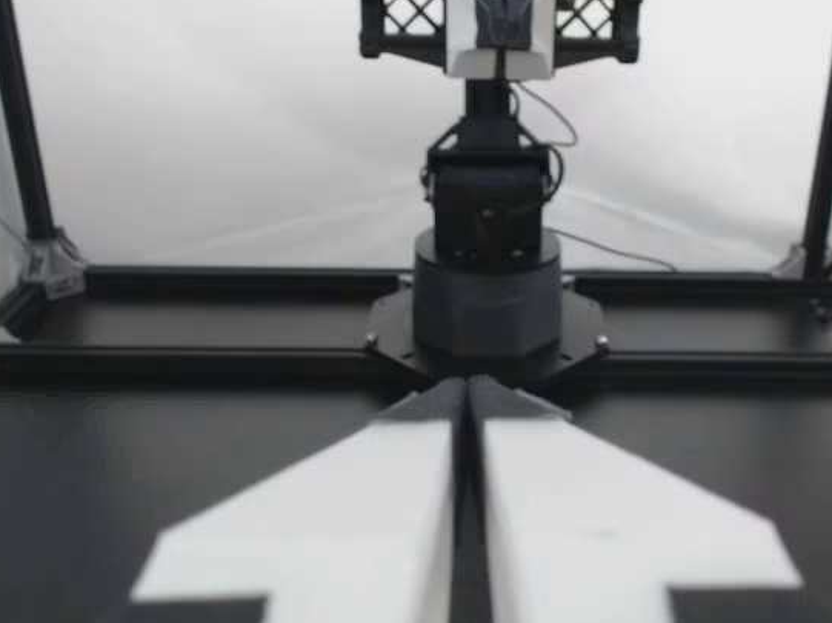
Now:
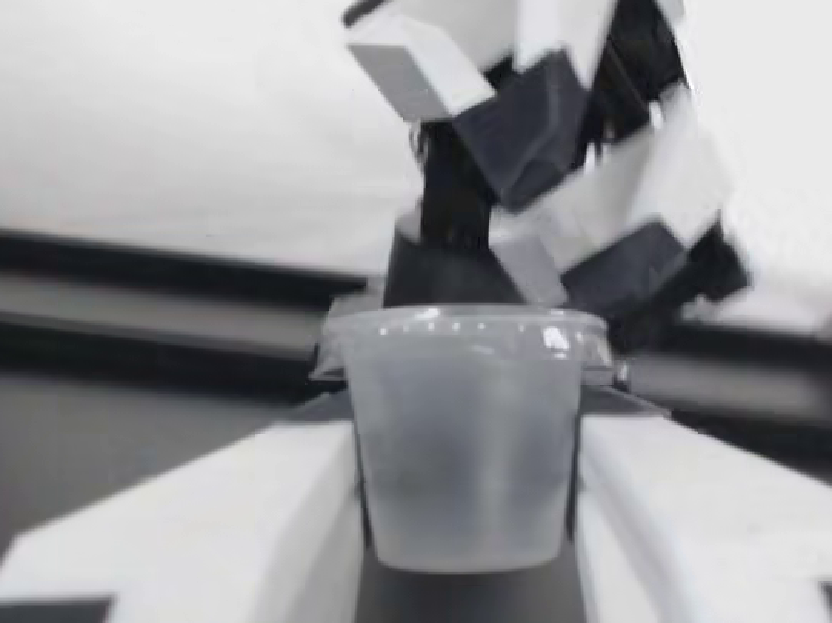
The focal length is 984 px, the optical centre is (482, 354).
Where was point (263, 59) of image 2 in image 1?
[294, 96]
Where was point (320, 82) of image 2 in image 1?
[343, 108]
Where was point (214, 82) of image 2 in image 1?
[256, 120]
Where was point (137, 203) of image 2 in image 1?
[208, 225]
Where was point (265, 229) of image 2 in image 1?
[313, 232]
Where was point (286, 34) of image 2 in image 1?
[310, 74]
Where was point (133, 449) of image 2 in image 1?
[250, 447]
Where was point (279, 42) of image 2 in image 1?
[304, 81]
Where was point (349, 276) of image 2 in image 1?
[384, 271]
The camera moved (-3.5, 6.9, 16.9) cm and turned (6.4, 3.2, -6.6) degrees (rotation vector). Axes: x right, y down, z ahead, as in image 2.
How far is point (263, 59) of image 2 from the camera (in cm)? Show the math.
Match in image 1: (294, 96)
Lens distortion: small
With the camera's turn undone = (294, 96) rotated by (-6.4, -3.2, 6.6) degrees = (266, 186)
Disparity in y = 186 − 59 = 127 px
Pixels from centre = 186 − 354 = -168 px
Depth = (focal length × move down − pixels from centre × move ahead) / disparity = (984 × 6.9 − (-168) × 16.9) / 127 = (6789.6 − (-2839.2)) / 127 = 9628.8 / 127 = 75.8 cm
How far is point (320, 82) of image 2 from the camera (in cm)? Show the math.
Match in image 1: (343, 108)
Lens distortion: small
With the camera's turn undone = (343, 108) rotated by (-6.4, -3.2, 6.6) degrees = (313, 203)
Disparity in y = 203 − 82 = 121 px
Pixels from centre = 203 − 354 = -151 px
Depth = (focal length × move down − pixels from centre × move ahead) / disparity = (984 × 6.9 − (-151) × 16.9) / 121 = (6789.6 − (-2551.9)) / 121 = 9341.5 / 121 = 77.2 cm
